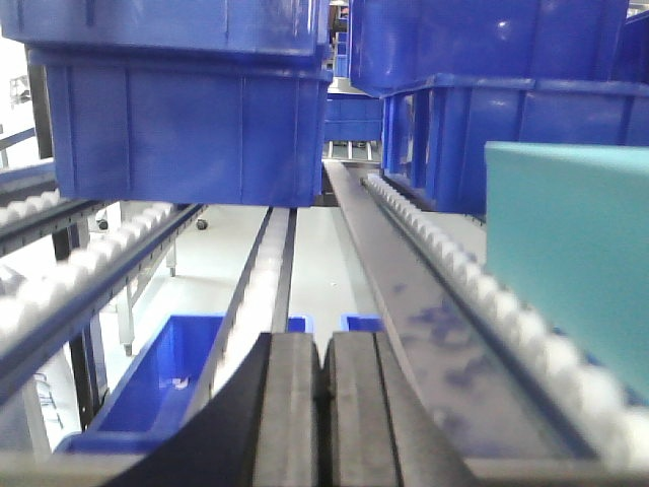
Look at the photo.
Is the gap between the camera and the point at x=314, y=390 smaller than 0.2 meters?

Yep.

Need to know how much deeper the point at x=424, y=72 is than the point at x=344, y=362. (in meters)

0.743

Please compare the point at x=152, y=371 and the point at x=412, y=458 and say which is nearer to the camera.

point at x=412, y=458

